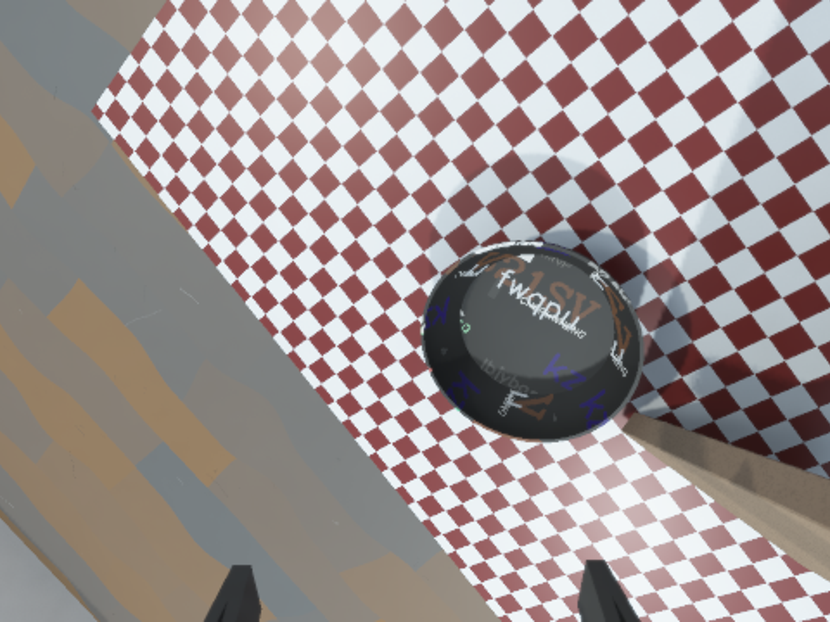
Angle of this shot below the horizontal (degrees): 60 degrees
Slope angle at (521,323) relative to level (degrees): 0 degrees
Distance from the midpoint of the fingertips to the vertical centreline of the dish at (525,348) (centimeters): 0.2 cm
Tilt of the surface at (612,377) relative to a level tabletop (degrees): 60 degrees
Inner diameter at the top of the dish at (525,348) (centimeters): 7.8 cm
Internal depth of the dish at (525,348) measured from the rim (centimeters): 1.9 cm
